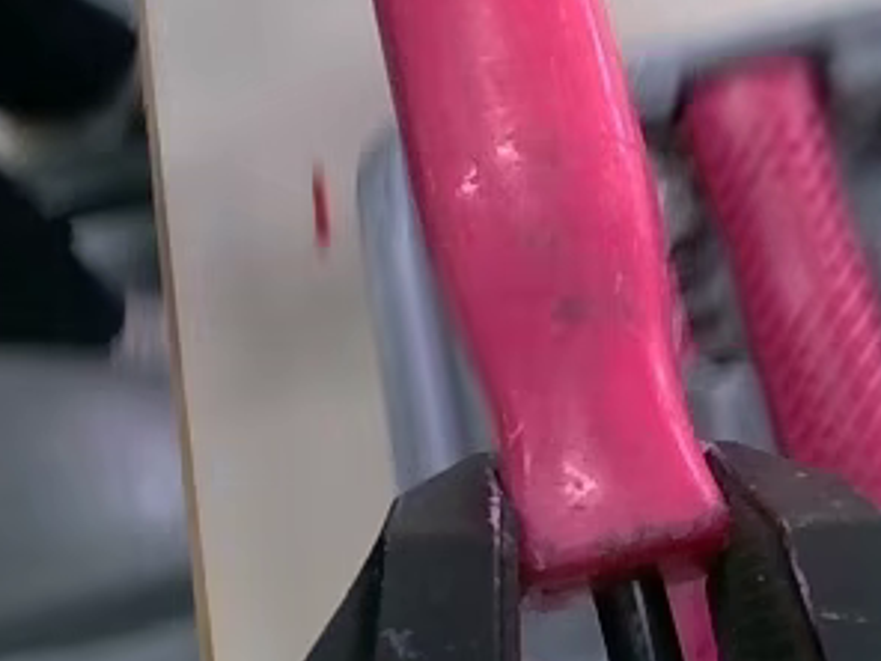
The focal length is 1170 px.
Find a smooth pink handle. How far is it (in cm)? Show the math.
Pixel: (534, 183)
Edges: (408, 171), (634, 116)
Apparent size = √((634 - 408)² + (171 - 116)²) = 233 px
Real size ≈ 2.1 cm
Distance from the camera = focal length · real size / apparent size = 1170 · 2.1 / 233 = 10.5 cm
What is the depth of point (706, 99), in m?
0.196
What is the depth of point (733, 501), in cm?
8.9
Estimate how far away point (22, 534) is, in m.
0.331
